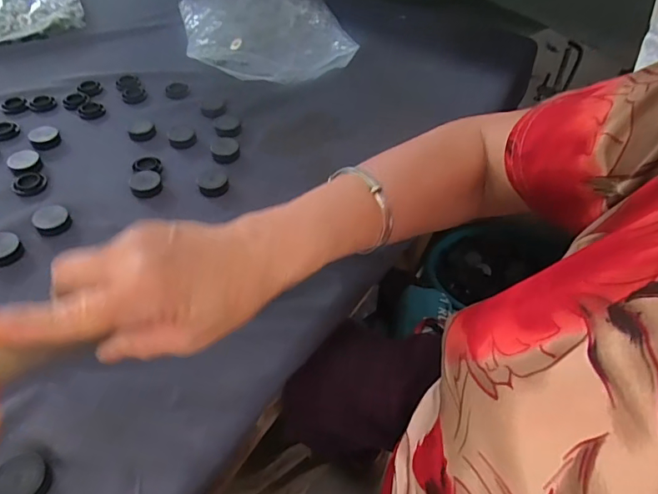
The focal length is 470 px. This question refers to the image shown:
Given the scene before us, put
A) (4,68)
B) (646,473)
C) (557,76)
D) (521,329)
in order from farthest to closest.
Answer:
(557,76), (4,68), (521,329), (646,473)

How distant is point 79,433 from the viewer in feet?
1.101

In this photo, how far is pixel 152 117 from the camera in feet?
1.969

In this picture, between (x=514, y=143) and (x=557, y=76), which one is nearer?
(x=514, y=143)

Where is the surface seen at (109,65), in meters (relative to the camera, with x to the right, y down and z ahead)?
(-0.320, -0.265, 0.676)

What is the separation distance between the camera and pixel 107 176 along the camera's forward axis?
516 mm

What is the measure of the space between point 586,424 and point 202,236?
21.1cm

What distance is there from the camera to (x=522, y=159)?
0.316 metres

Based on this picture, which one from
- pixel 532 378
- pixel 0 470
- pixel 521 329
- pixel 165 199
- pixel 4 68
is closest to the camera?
pixel 532 378

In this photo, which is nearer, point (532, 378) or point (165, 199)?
point (532, 378)

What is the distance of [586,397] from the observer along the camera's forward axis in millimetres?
203

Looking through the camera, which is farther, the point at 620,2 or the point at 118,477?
the point at 620,2

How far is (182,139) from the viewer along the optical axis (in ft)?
1.863

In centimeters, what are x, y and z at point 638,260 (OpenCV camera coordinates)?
(13.4, 0.6, 21.1)

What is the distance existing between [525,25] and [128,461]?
873mm

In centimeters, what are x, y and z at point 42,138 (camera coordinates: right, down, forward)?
(-33.8, -12.7, 54.3)

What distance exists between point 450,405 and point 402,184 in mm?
147

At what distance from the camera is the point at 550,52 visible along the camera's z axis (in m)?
1.964

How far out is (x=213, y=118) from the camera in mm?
605

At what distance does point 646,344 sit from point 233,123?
51.4 centimetres

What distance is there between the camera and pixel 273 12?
2.512 ft

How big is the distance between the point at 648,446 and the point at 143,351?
235mm

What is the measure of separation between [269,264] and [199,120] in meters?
0.396
